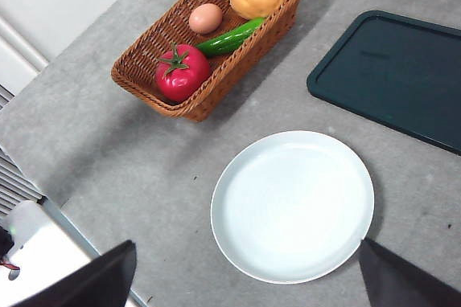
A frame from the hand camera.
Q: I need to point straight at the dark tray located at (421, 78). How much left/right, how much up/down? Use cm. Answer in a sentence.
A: In the plane at right angles to the fingers, the tool must move to align with the dark tray located at (421, 78) by 21.0 cm right and 0.9 cm up.
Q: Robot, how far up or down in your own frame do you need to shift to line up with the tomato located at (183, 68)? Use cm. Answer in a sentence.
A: In the end effector's frame, the tomato located at (183, 68)'s up/down displacement from the approach line is 1.6 cm up.
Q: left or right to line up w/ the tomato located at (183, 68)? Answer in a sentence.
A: The lateral correction needed for the tomato located at (183, 68) is to the left.
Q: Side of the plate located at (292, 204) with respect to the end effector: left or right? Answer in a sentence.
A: To center on the plate located at (292, 204), the arm must translate right.
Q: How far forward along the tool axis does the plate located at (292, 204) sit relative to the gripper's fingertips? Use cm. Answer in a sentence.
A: The gripper's remaining advance to be level with the plate located at (292, 204) is 26.8 cm.
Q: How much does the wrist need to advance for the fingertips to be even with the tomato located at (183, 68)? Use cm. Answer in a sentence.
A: The tomato located at (183, 68) lies ahead of the gripper tips, along the gripper axis, by 39.2 cm.
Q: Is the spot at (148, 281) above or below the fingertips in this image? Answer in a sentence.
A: In the image, the spot at (148, 281) is below the fingertips.
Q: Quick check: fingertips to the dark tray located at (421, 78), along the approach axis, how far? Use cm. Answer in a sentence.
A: For the fingertips to be even with the dark tray located at (421, 78), the arm must advance 34.5 cm.
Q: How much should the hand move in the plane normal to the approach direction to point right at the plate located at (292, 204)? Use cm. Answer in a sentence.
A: The alignment correction needed for the plate located at (292, 204) in the gripper's frame is 5.1 cm right and 12.3 cm down.
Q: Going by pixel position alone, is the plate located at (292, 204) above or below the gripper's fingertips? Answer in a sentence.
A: The plate located at (292, 204) appears above the gripper's fingertips in the image.
